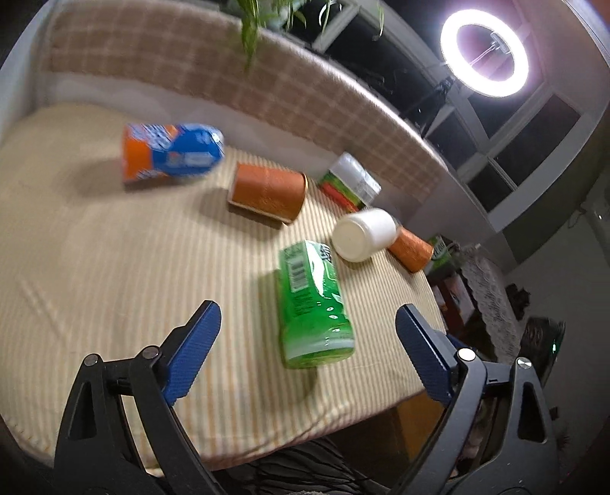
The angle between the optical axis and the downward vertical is 50°.
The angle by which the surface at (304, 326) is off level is 53°.
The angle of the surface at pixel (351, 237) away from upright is 1°.
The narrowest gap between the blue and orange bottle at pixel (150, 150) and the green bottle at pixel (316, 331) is 5 inches.
